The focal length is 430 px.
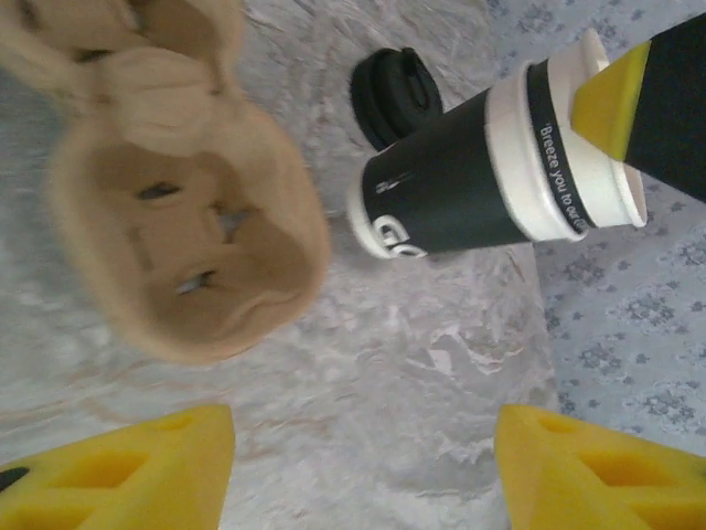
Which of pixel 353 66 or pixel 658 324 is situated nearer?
pixel 353 66

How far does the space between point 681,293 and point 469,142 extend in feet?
1.460

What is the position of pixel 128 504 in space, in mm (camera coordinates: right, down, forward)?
(-30, 31, 56)

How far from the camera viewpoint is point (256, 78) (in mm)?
273

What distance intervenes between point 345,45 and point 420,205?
0.194m

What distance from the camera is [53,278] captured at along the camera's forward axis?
18.1 cm

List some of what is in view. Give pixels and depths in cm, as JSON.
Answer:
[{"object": "pulp cup carrier", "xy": [177, 232], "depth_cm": 20.6}, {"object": "round black lid", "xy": [394, 94], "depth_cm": 32.1}, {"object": "dark-walled paper cup", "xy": [464, 187], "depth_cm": 19.9}]

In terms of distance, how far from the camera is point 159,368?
20.6 centimetres

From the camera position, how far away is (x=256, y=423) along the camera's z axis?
0.777 ft

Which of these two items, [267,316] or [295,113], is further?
[295,113]

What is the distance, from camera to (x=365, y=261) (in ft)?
1.044

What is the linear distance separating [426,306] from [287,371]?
14.7 centimetres

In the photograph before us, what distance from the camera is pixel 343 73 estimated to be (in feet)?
1.092

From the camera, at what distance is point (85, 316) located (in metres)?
0.188

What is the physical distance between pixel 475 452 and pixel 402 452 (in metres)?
0.103

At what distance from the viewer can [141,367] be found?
201mm

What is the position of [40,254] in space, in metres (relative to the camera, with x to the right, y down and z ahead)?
(-0.133, -0.005, 0.179)

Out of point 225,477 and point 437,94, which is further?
point 437,94
